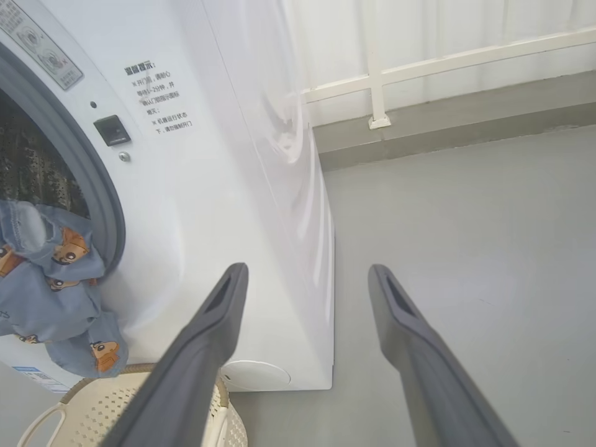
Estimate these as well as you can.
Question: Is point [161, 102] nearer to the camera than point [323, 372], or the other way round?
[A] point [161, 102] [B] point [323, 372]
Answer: A

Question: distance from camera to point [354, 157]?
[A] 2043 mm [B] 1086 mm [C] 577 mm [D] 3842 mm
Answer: B

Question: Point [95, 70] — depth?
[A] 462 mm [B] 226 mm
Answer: B

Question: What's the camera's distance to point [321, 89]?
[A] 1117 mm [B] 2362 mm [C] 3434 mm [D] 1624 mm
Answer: A

